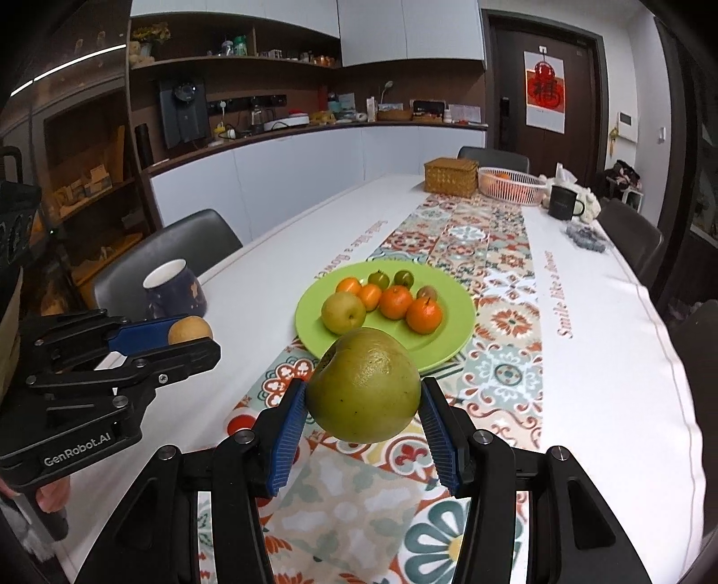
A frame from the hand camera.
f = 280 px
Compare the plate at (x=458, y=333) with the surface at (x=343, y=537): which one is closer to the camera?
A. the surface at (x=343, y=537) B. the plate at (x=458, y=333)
A
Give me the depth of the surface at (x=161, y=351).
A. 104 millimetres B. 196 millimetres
A
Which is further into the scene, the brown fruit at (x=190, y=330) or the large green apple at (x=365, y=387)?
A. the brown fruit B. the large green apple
A
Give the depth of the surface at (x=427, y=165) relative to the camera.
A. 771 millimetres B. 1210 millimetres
A
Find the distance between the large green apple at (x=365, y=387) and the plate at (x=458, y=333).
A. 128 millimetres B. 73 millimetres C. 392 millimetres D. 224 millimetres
D
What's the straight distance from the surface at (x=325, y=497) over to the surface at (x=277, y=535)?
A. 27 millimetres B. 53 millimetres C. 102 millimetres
B
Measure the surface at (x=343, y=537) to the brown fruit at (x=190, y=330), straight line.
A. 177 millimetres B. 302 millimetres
A
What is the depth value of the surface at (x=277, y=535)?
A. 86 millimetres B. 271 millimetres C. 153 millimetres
C
